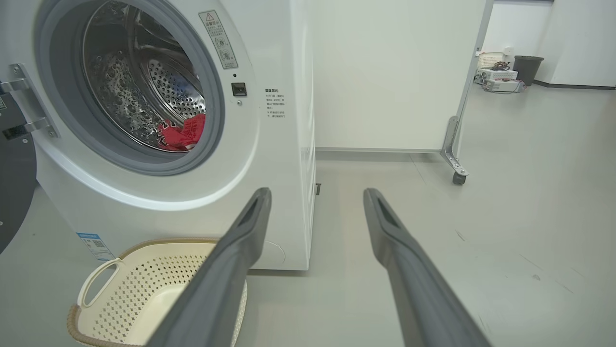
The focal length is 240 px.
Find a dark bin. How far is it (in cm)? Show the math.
Position in the image: (527, 70)
Edges: (513, 68), (536, 72)
Apparent size = √((536 - 513)² + (72 - 68)²) = 23 px
Actual size ≈ 20.7 cm
Distance from the camera = focal length · actual size / apparent size = 240 · 20.7 / 23 = 216.0 cm
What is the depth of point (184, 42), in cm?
33.1
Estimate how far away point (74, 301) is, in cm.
53.9
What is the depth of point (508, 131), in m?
1.342
